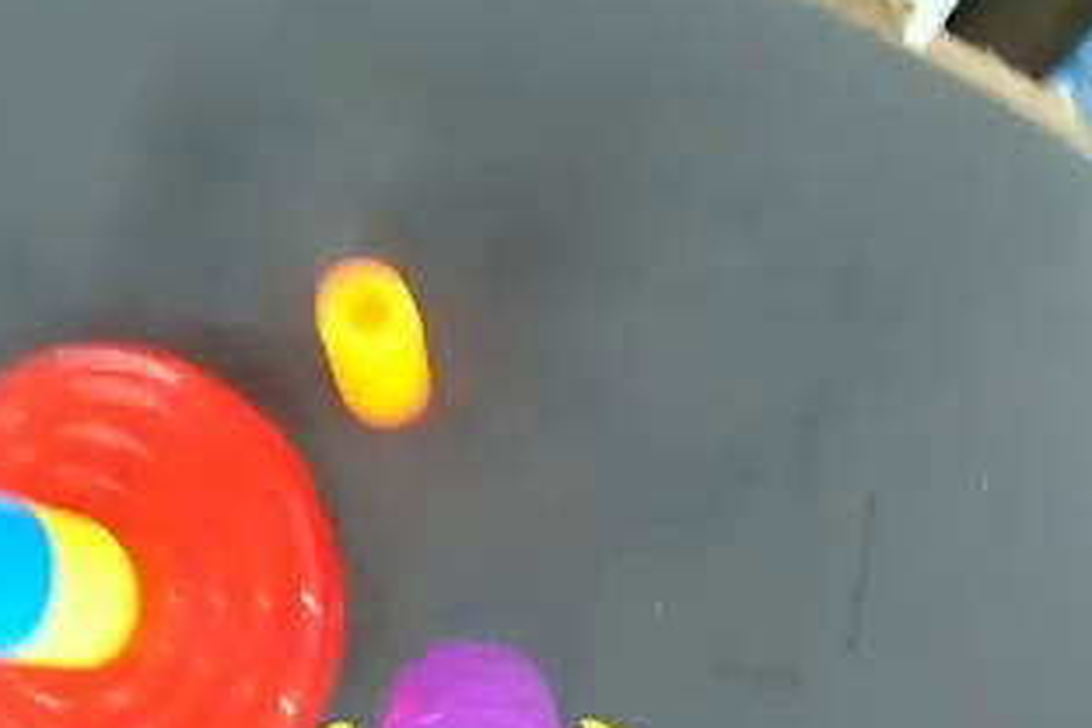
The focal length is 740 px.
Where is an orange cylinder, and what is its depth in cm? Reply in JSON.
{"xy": [365, 306], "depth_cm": 21.1}
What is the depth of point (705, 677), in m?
0.239
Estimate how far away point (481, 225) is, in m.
0.269
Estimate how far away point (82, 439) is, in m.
0.223
